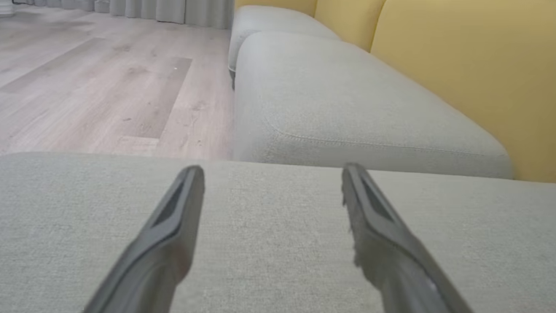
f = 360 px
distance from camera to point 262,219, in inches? 13.8 inches.
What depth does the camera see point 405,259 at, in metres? 0.073 metres.
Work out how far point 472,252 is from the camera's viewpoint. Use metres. 0.346 metres.
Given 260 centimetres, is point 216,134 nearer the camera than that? Yes.
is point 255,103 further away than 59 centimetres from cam Yes.
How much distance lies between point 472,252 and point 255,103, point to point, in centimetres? 58.0 centimetres.
